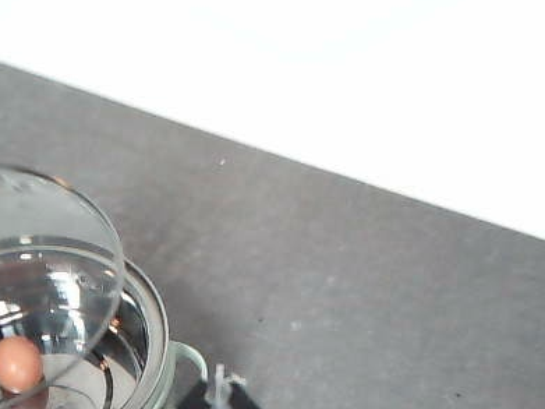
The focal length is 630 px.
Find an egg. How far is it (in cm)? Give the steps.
Position in the image: (14, 359)
Opposite edges: (4, 338), (29, 389)
Apparent size = √((29 - 4)² + (389 - 338)²) = 57 px
Physical size ≈ 5.0 cm
Depth = focal length × physical size / apparent size = 630 × 5.0 / 57 = 55.3 cm
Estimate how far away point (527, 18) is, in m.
0.65
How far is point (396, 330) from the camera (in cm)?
70.8
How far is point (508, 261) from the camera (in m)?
0.79
